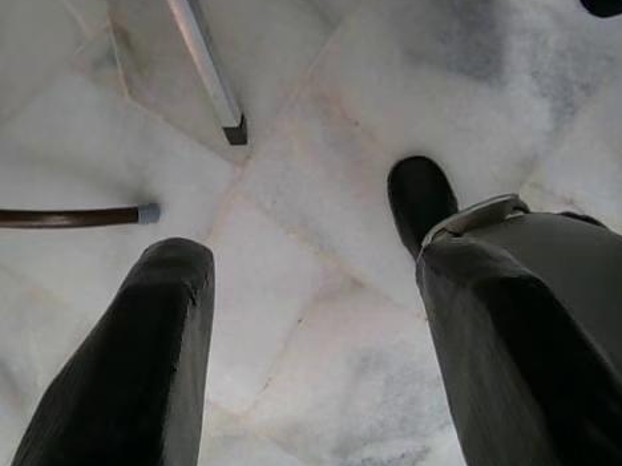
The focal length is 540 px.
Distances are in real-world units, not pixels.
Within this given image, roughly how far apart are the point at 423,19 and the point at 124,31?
1.154ft

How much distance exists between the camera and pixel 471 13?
59.9cm

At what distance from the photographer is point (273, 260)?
0.664 meters

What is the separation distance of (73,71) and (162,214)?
0.209 metres

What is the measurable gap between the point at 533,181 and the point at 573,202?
0.049 metres

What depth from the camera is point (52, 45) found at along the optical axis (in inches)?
25.58

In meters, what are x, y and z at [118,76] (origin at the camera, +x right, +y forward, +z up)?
(-0.235, 0.647, 0.192)

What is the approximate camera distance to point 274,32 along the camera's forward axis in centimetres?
62.1

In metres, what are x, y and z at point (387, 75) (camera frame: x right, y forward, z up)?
(0.086, 0.617, 0.180)

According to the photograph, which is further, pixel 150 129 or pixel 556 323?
pixel 150 129

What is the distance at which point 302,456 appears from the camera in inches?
27.73

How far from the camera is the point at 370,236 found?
2.119 ft

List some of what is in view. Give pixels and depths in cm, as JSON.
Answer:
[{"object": "marble floor", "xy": [303, 78], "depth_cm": 62.6}]

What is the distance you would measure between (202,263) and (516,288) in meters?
0.049

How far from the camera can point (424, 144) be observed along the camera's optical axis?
0.625 metres

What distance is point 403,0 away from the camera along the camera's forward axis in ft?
1.981

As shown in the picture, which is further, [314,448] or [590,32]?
[314,448]

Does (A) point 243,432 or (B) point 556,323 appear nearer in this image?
(B) point 556,323
